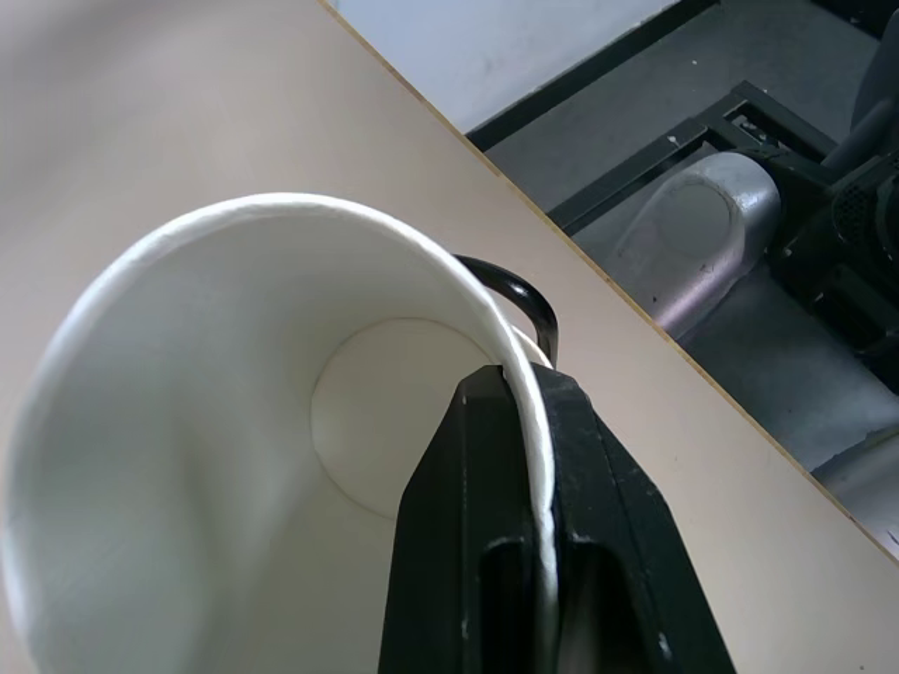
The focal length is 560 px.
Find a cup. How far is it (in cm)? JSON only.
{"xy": [288, 438], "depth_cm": 13.1}
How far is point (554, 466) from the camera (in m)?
0.063
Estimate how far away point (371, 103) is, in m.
0.326
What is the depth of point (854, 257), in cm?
34.0
